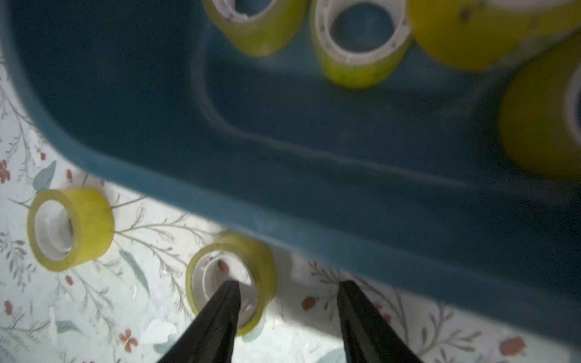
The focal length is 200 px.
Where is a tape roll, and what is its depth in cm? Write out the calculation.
Position in the image: (81, 233)
Opposite edges: (68, 189), (73, 266)
Size in the image = √((73 - 68)² + (266 - 189)²) = 77 px
Physical size ≈ 4.4 cm
Depth = focal length · physical size / size in the image = 200 · 4.4 / 77 = 11.4 cm
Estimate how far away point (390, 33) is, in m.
0.088
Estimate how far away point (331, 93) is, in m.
0.095
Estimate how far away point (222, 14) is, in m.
0.088
